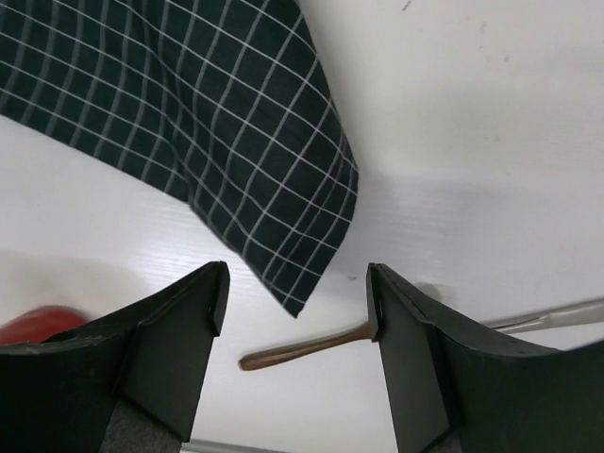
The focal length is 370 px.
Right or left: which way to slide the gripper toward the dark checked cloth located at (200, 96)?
left

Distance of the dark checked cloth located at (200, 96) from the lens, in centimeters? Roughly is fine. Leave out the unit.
19

